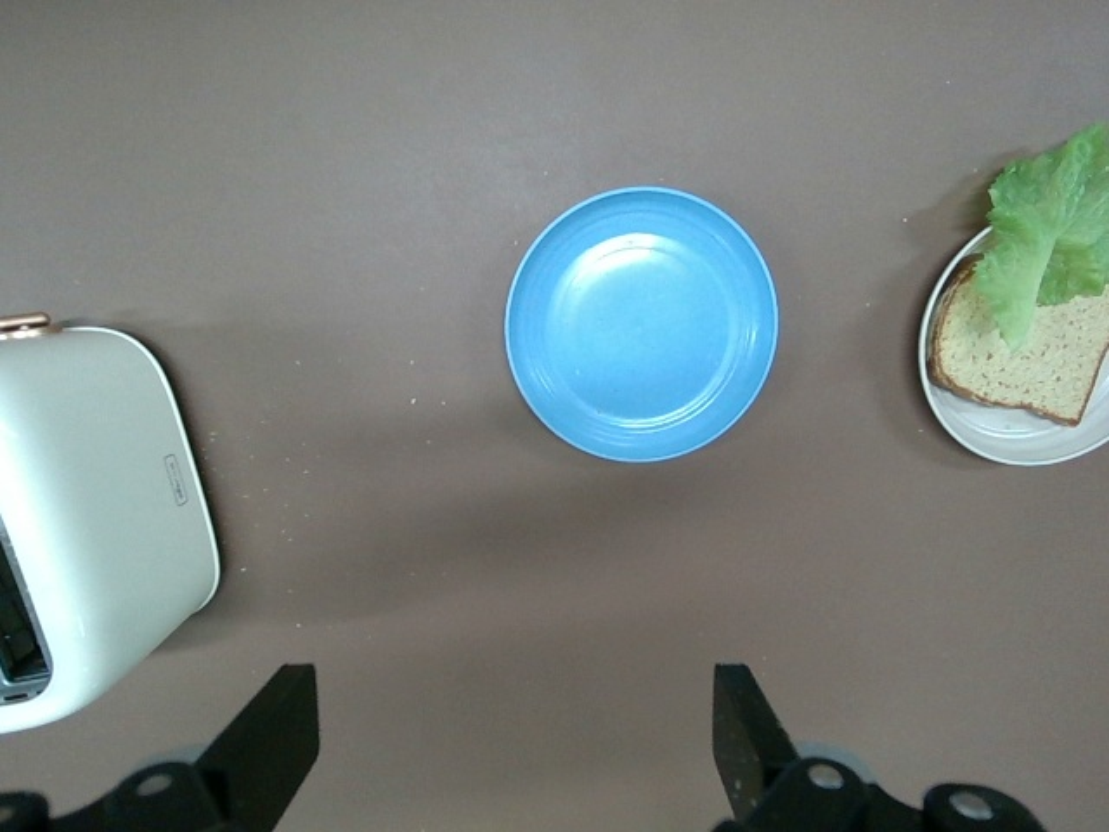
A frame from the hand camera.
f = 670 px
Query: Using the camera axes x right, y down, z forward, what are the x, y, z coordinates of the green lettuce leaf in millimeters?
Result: (343, -116, 469)
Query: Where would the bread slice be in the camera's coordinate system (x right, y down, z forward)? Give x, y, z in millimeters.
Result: (372, -35, 506)
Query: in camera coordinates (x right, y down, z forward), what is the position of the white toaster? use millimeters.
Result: (-270, 84, 399)
